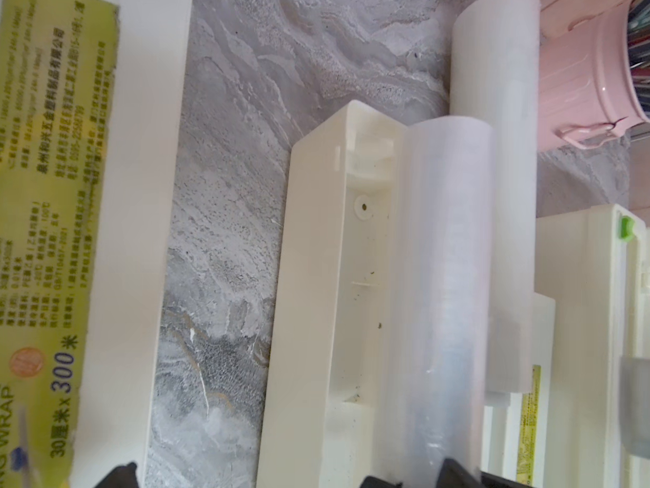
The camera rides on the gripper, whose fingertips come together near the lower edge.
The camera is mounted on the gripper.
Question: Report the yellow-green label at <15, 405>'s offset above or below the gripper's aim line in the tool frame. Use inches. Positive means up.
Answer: 0.5

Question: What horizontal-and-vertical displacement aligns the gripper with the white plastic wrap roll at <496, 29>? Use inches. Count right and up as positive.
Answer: (6.8, 4.9)

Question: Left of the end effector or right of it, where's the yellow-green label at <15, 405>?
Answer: left

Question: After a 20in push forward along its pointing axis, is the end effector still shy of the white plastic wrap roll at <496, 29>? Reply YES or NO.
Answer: NO

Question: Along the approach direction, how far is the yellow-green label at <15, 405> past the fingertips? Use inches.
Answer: 0.4

